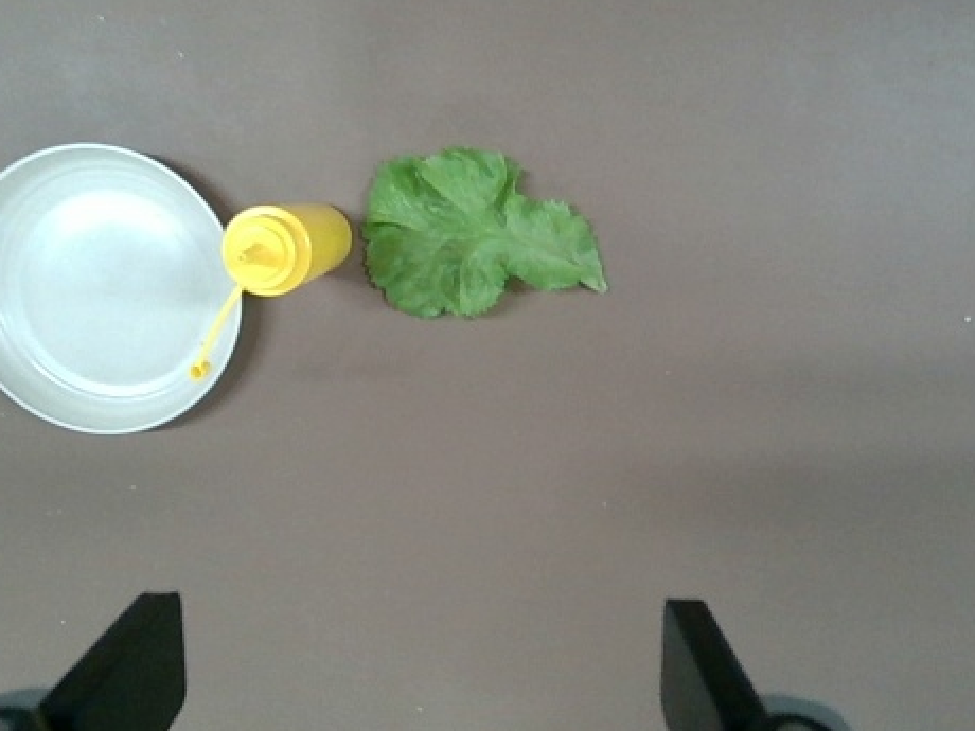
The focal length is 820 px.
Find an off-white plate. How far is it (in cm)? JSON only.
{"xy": [90, 282], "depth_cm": 56.9}
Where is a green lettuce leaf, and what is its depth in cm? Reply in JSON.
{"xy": [448, 229], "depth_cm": 54.3}
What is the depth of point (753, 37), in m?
0.534
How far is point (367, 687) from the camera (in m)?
0.617
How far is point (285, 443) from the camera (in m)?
0.590
